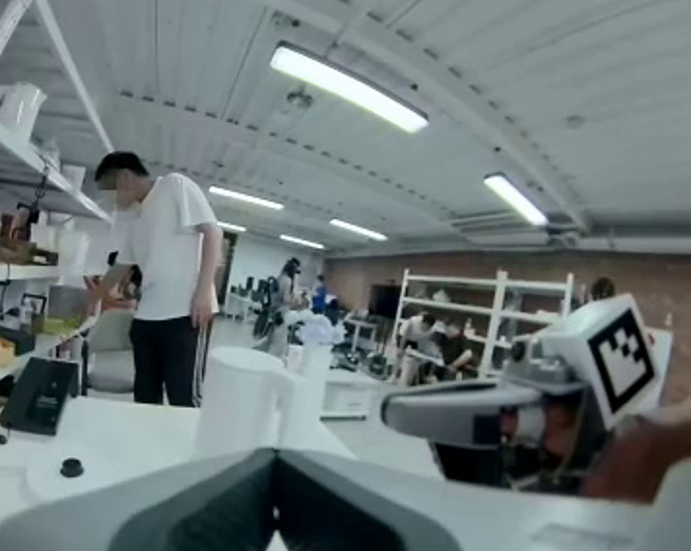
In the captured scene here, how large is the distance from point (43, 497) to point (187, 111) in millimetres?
3579

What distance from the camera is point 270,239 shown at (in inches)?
181.74

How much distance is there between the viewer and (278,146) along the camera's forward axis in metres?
3.259

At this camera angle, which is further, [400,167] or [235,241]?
[235,241]

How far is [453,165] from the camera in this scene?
133.03 inches

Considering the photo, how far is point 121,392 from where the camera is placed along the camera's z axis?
1130mm

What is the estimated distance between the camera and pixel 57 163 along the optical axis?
2.683ft

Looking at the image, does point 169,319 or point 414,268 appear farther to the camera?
point 414,268

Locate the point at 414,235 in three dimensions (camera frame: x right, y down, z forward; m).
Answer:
(1.279, -0.736, 5.587)

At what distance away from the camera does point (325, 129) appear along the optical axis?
119.26 inches

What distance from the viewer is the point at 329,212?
5.082m

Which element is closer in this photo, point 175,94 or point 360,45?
point 360,45

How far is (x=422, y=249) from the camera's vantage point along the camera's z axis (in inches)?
216.55

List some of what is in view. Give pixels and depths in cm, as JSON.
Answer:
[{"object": "brick wall", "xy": [377, 272], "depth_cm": 606.9}]

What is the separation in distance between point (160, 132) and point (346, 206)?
312.4 cm

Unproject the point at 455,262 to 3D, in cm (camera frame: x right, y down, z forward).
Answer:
(192.0, -23.2, 524.8)

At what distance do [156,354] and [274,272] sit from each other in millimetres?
3509

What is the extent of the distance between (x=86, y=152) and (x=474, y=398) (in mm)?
2428
